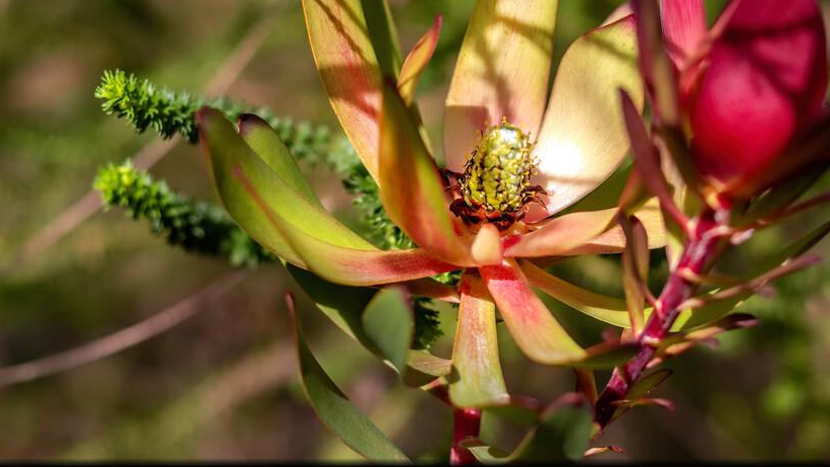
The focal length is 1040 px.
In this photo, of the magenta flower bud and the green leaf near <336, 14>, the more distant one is the green leaf.
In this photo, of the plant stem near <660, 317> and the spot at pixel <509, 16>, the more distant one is the spot at pixel <509, 16>.
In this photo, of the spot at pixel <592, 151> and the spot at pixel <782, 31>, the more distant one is the spot at pixel <592, 151>.
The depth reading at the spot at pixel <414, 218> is 16.9 centimeters.
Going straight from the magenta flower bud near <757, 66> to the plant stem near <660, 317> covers 4.3 centimeters.
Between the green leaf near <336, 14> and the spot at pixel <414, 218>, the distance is 4.3 centimeters.
